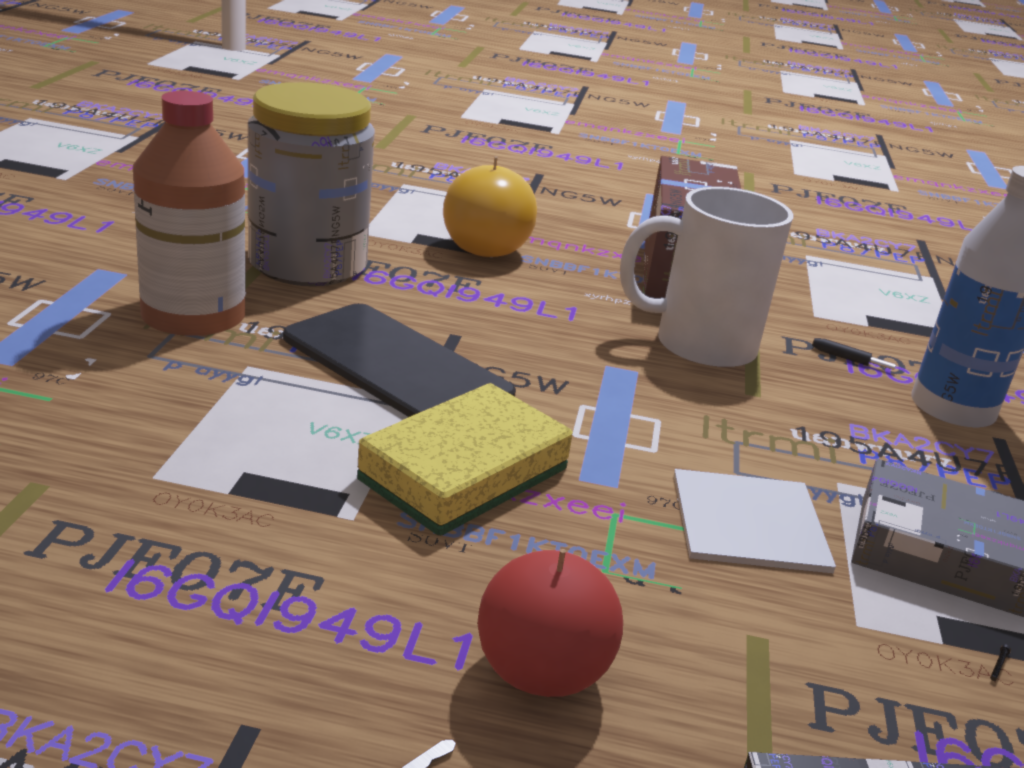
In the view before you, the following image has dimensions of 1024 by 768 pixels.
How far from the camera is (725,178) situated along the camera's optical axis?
871mm

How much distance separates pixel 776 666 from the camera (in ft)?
1.65

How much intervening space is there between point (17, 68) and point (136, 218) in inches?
23.86

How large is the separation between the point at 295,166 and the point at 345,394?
0.575 ft

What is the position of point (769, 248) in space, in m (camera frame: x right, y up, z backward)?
(0.168, 0.089, -0.719)

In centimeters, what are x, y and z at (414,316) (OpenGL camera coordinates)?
(-6.8, 4.7, -76.9)

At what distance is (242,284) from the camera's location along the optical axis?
722mm

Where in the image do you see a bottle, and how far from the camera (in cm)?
[190,223], 67.0 cm

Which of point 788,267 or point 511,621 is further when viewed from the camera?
point 788,267

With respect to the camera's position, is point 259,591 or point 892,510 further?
point 892,510

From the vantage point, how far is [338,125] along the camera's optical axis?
29.01 inches

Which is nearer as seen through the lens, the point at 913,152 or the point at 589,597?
the point at 589,597

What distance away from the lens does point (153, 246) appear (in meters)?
0.68

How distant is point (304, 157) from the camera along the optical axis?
0.74 meters

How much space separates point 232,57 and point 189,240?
70.8 centimetres

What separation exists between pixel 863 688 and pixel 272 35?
1.19 meters

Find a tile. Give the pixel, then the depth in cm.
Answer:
(751,521), 59.3 cm

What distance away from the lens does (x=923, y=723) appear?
483 mm

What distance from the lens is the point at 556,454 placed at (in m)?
0.61
